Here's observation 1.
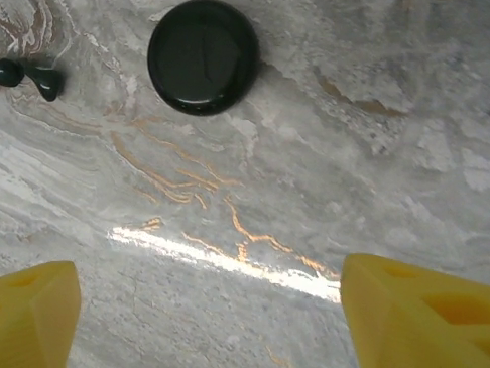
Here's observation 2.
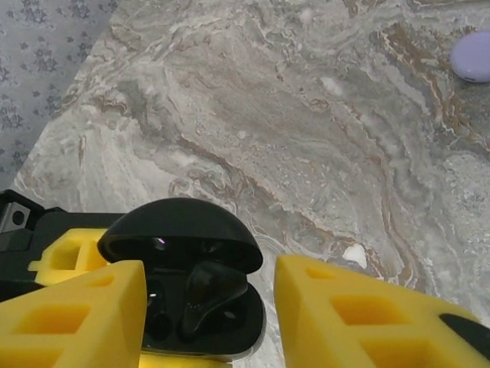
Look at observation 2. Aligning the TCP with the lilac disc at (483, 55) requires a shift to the right.
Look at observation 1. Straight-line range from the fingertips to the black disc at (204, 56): 4 inches.
